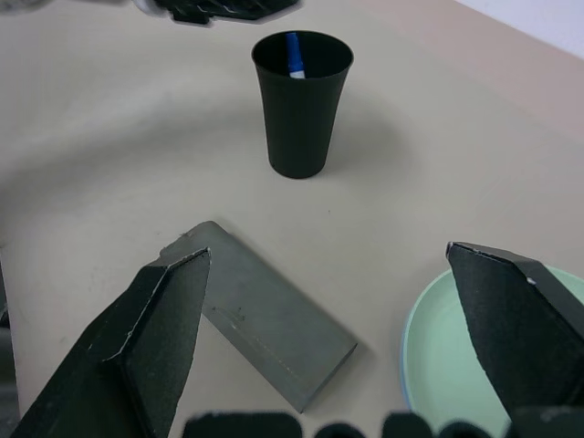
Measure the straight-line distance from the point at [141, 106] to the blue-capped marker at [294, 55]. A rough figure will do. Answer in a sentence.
A string stretched from the point at [141, 106] to the blue-capped marker at [294, 55] would measure 20 centimeters.
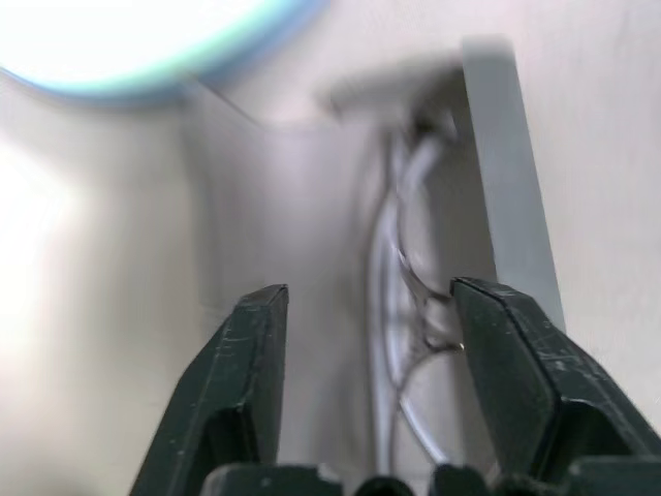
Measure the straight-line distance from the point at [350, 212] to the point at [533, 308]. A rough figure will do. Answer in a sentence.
A string stretched from the point at [350, 212] to the point at [533, 308] would measure 7 centimeters.
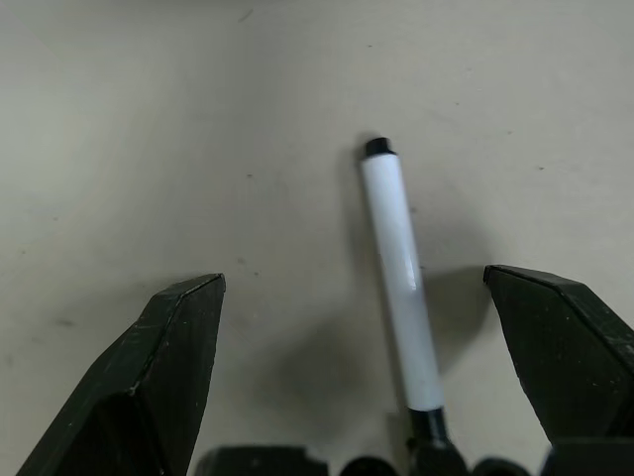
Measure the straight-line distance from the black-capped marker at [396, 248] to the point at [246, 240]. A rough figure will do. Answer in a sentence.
A string stretched from the black-capped marker at [396, 248] to the point at [246, 240] would measure 4 centimeters.
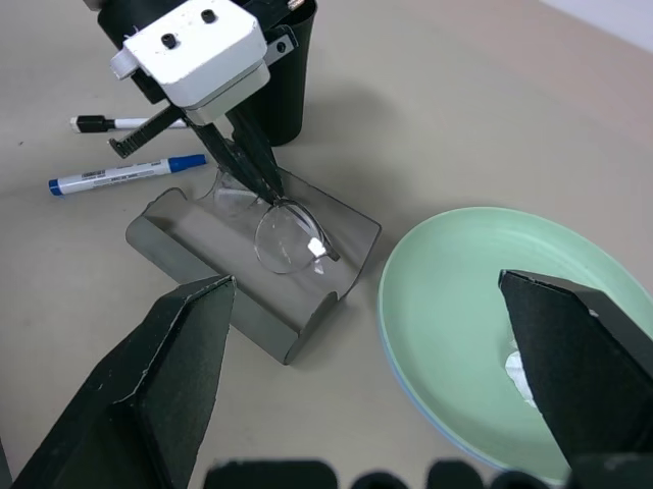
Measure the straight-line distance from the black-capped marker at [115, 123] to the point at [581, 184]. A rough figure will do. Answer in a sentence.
A string stretched from the black-capped marker at [115, 123] to the point at [581, 184] would measure 42 centimeters.
